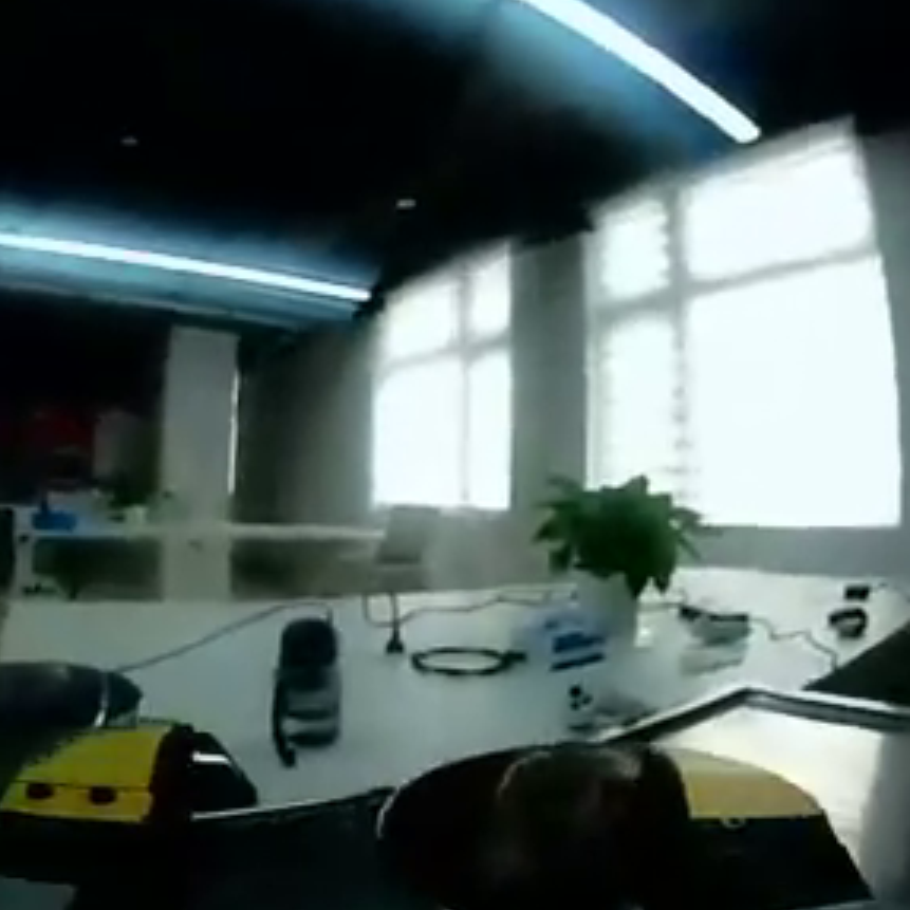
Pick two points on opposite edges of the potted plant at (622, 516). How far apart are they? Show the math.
Actual size ≈ 26.4 cm
Edges: (574, 580), (649, 482)
Apparent size = √((649 - 574)² + (580 - 482)²) = 123 px
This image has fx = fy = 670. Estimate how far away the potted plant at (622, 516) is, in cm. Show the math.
Distance = focal length × actual size / apparent size = 670 × 26.4 / 123 = 143.8 cm
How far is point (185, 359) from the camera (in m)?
5.78
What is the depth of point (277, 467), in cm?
629.8
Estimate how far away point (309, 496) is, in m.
6.12
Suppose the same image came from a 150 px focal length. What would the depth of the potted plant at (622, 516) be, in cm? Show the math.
Distance = focal length × actual size / apparent size = 150 × 26.4 / 123 = 32.2 cm
